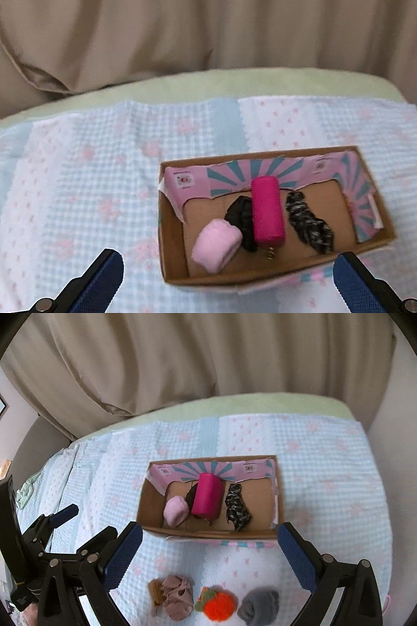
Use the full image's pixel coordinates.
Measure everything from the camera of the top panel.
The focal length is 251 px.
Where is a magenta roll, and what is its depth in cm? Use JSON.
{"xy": [266, 217], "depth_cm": 34.7}
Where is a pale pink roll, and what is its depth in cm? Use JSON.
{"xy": [215, 246], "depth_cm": 34.1}
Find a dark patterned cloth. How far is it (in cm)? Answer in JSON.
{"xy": [310, 224], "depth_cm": 36.5}
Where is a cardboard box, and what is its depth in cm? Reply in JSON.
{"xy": [172, 254], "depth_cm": 32.2}
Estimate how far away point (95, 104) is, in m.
0.59
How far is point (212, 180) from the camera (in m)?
0.39
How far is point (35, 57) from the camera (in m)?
0.43
